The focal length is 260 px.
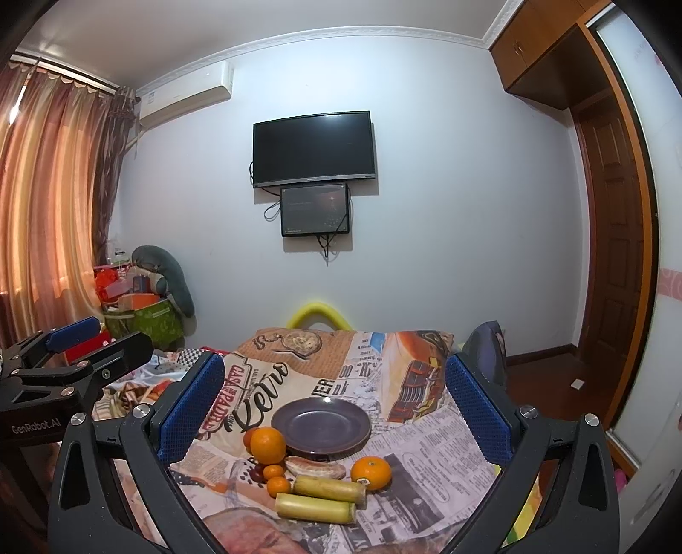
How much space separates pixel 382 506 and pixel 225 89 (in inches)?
83.88

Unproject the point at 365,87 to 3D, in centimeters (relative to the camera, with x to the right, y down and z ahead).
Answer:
(20.6, -126.4, 135.7)

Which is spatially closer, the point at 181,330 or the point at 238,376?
the point at 238,376

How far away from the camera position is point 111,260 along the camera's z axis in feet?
5.005

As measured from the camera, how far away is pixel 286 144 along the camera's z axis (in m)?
1.402

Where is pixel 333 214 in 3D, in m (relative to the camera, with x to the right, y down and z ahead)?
(-0.001, -0.379, 1.441)

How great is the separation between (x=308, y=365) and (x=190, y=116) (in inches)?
76.90

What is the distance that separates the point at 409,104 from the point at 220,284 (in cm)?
171.5

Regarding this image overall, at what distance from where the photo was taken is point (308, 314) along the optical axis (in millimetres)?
1589

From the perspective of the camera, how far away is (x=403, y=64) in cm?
129.1

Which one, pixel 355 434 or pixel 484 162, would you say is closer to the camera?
pixel 355 434

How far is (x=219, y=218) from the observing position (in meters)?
1.584

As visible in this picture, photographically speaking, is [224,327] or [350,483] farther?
[224,327]

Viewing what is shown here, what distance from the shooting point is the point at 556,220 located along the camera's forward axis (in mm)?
1362

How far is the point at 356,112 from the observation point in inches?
52.59

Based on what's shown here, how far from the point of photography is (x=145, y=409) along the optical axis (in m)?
0.065

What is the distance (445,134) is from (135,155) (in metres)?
2.381

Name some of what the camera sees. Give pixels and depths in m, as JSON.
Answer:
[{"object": "newspaper-print cloth", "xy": [426, 452], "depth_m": 0.375}]
